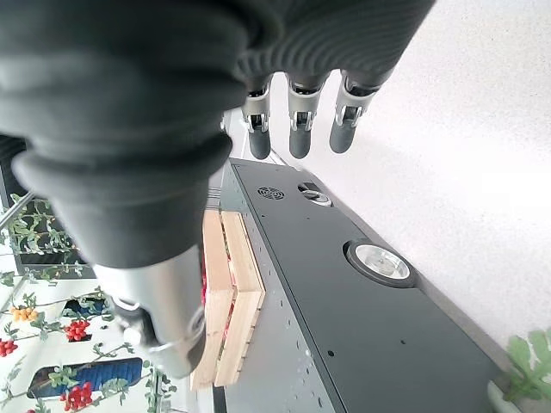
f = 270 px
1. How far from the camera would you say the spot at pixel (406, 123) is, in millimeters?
730
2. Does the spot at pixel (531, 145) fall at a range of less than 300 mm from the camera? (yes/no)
no
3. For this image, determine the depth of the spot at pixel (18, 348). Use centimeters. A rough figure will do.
116
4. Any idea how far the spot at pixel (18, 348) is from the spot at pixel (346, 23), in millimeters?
1653
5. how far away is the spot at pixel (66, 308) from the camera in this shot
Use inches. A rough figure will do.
56
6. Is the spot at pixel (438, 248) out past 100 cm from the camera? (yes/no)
no
